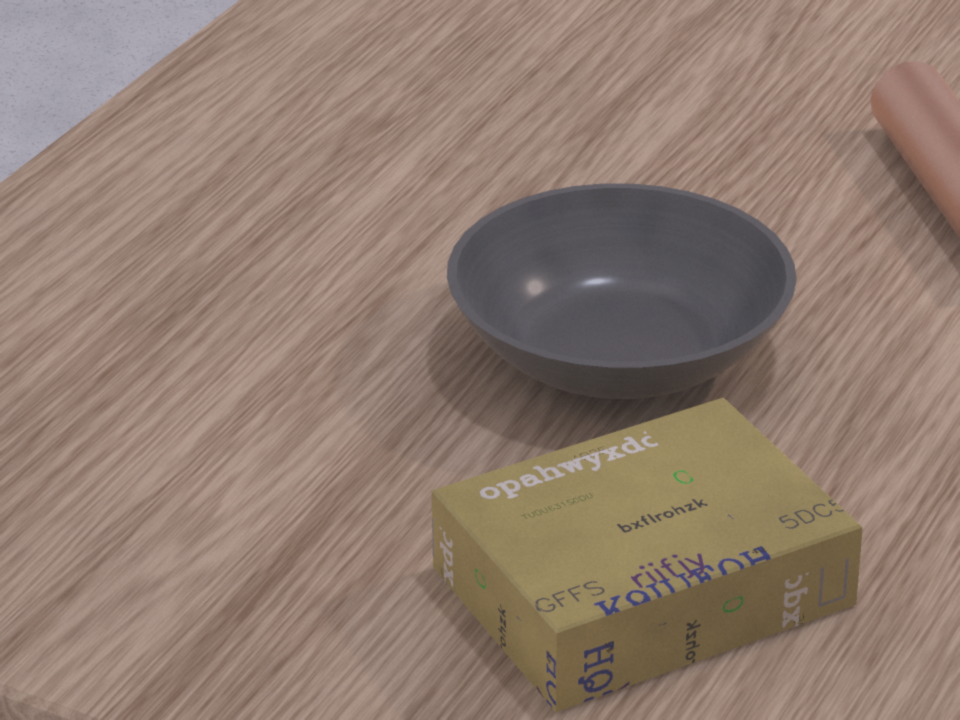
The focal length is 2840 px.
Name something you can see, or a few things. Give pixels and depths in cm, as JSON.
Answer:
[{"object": "bowl", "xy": [621, 287], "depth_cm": 89.6}]

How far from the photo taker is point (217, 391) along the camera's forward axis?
33.78 inches

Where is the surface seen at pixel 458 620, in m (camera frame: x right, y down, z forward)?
(-0.006, 0.070, 0.765)

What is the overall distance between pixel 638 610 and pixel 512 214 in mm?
197

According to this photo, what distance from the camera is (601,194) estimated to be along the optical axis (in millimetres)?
899

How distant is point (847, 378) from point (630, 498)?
0.407 ft

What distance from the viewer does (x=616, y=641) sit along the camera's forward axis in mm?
730

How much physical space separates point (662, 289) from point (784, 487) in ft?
0.46

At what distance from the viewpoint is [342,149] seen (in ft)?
3.22

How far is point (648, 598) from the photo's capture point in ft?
2.39

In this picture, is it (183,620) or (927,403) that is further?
(927,403)

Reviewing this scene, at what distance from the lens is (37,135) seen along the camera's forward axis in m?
2.47

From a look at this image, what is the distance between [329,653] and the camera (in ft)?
2.48

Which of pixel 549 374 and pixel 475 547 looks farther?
pixel 549 374

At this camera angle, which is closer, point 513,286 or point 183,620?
point 183,620

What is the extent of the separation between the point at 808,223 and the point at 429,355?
0.15 meters

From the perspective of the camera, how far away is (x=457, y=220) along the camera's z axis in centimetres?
94.1

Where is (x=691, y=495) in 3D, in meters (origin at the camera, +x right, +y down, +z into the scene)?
(0.057, 0.037, 0.765)
